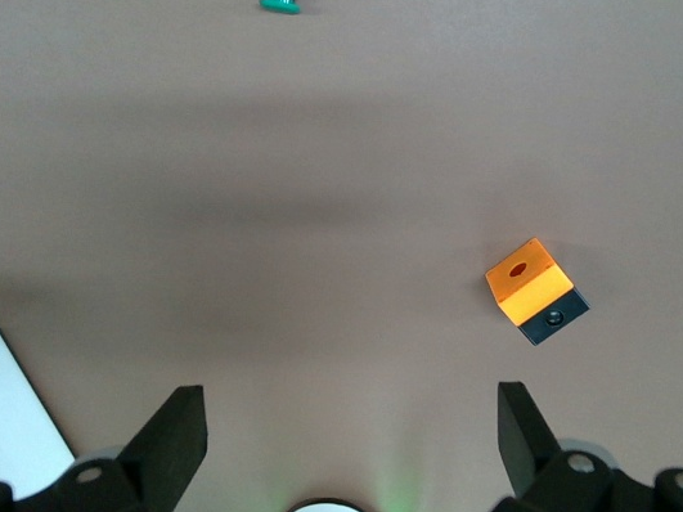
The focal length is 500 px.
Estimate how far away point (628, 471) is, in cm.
67.4
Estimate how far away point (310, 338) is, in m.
0.609
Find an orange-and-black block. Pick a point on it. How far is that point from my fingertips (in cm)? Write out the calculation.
Where the fingertips would meet: pixel (352, 391), depth ≈ 16.4 cm
Orange-and-black block: pixel (534, 292), depth ≈ 50.5 cm
Forward = object depth − fingertip depth = 50.5 − 16.4 = 34.1 cm
Right of the fingertips ≈ 16.2 cm
Down from the fingertips ≈ 2.4 cm
Straight-line distance = √(forward² + right² + down²) = √(34.1² + 16.2² + 2.4²) = 37.8 cm
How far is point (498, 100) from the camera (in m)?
0.518
